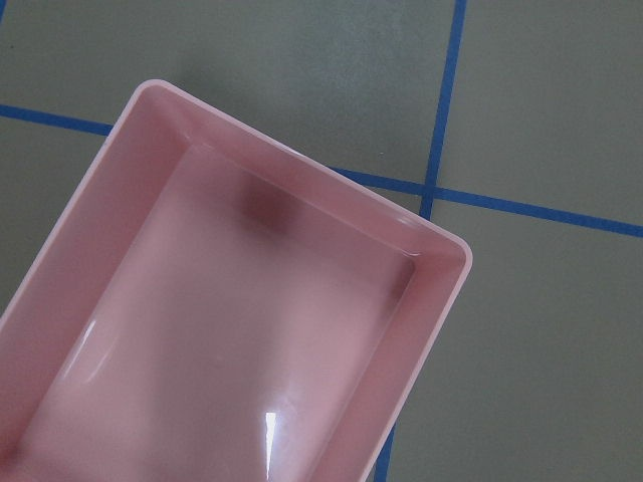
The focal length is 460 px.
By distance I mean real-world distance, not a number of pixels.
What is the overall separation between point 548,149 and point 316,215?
21.3 cm

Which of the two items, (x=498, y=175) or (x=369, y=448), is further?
(x=498, y=175)

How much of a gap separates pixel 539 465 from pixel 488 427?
5.2cm

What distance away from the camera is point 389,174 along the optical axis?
40.4 centimetres

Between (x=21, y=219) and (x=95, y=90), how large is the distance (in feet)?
0.416

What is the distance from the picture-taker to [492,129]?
0.411m

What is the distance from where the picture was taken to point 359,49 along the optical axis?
0.414m

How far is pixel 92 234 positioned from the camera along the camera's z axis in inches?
12.84

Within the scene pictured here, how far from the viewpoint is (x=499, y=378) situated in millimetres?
390

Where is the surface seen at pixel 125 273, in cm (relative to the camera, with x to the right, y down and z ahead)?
(-16.2, 2.8, 38.1)

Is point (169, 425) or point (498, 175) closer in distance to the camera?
point (169, 425)

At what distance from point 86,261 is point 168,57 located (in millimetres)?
194

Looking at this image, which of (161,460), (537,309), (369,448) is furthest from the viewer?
(537,309)

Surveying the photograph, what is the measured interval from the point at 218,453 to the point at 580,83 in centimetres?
44.6

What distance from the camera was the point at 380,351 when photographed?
373mm

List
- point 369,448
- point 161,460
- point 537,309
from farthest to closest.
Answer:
1. point 537,309
2. point 161,460
3. point 369,448

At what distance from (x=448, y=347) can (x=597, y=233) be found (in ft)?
0.543

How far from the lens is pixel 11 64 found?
1.327ft

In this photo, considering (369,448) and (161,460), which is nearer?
(369,448)

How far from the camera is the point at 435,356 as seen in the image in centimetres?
39.0

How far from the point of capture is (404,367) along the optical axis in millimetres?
308

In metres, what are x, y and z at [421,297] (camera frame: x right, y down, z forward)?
(0.074, 0.043, 0.346)

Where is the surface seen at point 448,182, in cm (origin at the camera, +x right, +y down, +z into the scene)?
(11.0, -5.0, 40.5)
